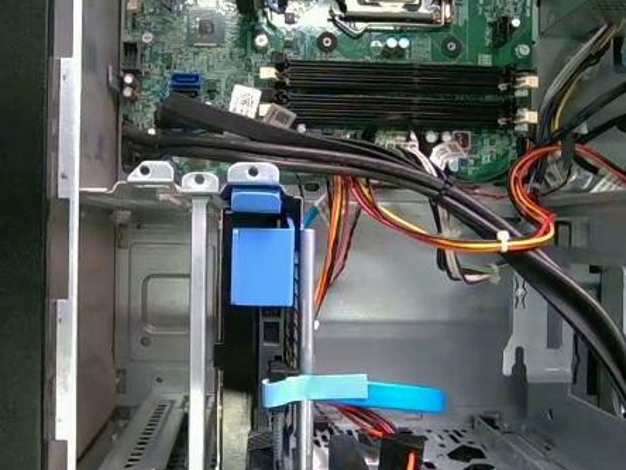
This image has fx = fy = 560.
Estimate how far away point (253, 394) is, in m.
0.19
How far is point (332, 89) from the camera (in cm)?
32.1
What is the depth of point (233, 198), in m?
0.18
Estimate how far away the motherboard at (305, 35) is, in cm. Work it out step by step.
Actual span ≈ 24.4 cm
Endpoints: (123, 35), (533, 35)
Span in pixels = 533 - 123 = 410 px
Distance = focal length * actual span / span in pixels = 560 * 24.4 / 410 = 33.3 cm
